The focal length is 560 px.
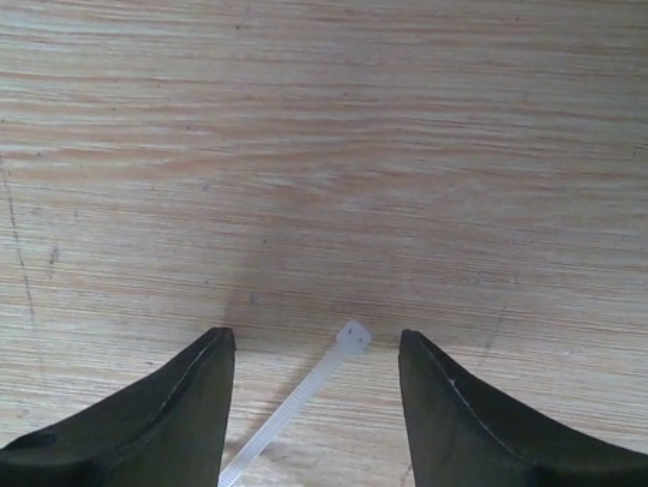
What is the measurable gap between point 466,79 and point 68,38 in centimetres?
9.9

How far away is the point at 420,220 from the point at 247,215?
0.046m

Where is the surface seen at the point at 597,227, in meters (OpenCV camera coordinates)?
(0.075, -0.004, 0.151)

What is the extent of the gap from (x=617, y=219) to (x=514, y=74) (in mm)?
49

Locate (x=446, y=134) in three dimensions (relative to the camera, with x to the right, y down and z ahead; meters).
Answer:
(0.032, -0.028, 0.146)

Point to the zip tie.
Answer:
(294, 407)

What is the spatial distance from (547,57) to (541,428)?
10.2 cm

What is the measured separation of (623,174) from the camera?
0.149 metres

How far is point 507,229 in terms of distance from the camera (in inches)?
5.92

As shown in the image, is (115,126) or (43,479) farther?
(115,126)

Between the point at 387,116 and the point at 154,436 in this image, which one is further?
the point at 387,116

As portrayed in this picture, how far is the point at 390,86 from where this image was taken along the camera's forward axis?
5.64 inches

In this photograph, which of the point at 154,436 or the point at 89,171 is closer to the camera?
the point at 154,436

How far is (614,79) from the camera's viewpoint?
145mm

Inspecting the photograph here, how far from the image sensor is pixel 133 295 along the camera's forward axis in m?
0.149

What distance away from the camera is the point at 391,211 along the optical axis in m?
0.148

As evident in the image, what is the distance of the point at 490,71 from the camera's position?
0.471 ft

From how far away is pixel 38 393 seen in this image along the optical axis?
0.502 feet
